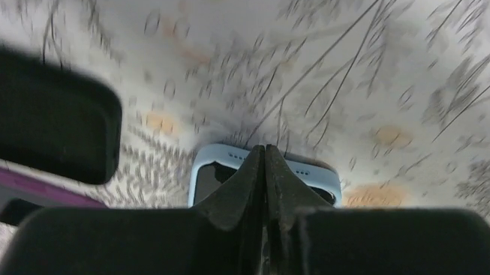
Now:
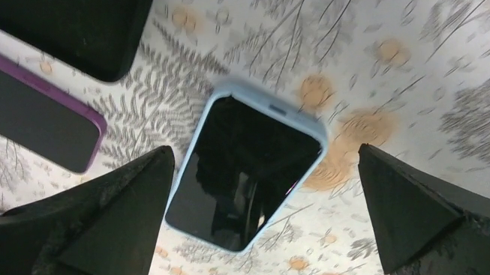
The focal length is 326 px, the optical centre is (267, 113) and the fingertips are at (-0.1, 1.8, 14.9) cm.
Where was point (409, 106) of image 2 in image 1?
[418, 179]
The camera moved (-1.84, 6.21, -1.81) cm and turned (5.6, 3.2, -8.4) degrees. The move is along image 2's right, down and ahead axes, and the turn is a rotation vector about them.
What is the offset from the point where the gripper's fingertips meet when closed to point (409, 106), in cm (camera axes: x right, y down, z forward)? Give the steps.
Same point in image 1: (418, 179)
Lens distortion: small
Without the rotation = (418, 179) rotated by (-5.6, -3.2, 8.4) degrees = (387, 231)
Parallax in y = 231 - 106 = 125 px
Pixels from centre = 231 - 113 = 118 px
Depth = (focal length × move down - pixels from centre × move ahead) / parallax = (326 × 6.21 - 118 × (-1.81)) / 125 = (2024.46 - (-213.58)) / 125 = 2238.04 / 125 = 17.9 cm
Right of the camera = (x - centre x) × depth / focal length = (409 - 267) × 17.9 / 326 = 7.8 cm
Down from the camera = (y - centre y) × depth / focal length = (106 - 113) × 17.9 / 326 = -0.4 cm
From the fingertips = (right, down, depth) - fingertips = (7.8, -0.4, 17.9) - (-0.1, 1.8, 14.9) = (7.9, -2.2, 3.0) cm
If I closed now, would that point be between the fingertips? no
